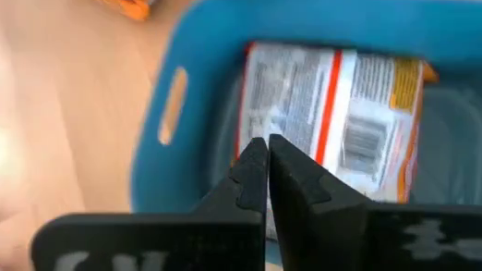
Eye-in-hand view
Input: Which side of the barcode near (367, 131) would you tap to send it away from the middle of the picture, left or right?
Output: left
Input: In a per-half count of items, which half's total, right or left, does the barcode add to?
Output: right
